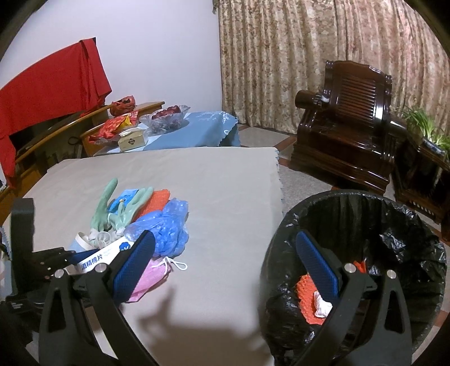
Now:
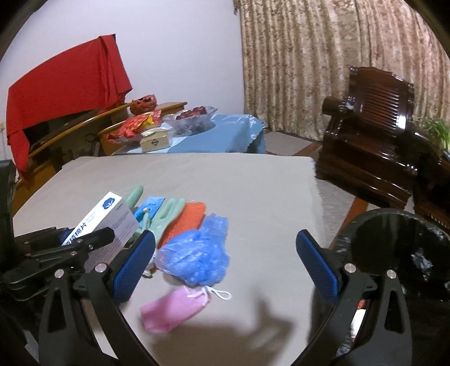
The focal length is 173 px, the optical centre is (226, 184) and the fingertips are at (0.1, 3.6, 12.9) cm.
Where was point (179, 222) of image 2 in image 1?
[147, 206]
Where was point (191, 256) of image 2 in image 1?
[153, 229]
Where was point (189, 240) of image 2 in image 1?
[152, 217]
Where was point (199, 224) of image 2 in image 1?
[163, 206]
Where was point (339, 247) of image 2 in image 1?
[287, 223]
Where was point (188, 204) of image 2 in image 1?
[155, 192]
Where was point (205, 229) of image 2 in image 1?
[167, 209]
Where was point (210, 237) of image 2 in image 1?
[170, 215]
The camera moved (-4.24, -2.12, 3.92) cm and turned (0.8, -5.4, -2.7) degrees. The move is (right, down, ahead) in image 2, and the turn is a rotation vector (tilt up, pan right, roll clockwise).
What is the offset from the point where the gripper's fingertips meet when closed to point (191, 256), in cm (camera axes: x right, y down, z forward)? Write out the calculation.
In image 1: (153, 229)
Lens distortion: small
Corrected for the turn = (153, 229) rotated by (-0.8, 5.4, 2.7) degrees = (169, 227)
Parallax in y = 227 - 256 = -29 px
Pixels from centre = 227 - 184 = 43 px
Depth = (focal length * move down - pixels from centre * move ahead) / parallax = (173 * (-2.12) - 43 * 3.92) / (-29) = (-366.76 - 168.56) / (-29) = -535.32 / (-29) = 18.5 cm
Right of the camera ≈ -4.0 cm
Down from the camera ≈ 8.2 cm
From the fingertips = (right, down, depth) - fingertips = (-4.0, 8.2, 18.5) - (0.1, 3.6, 12.9) = (-4.1, 4.6, 5.6) cm
Would the fingertips close on that exact spot? no
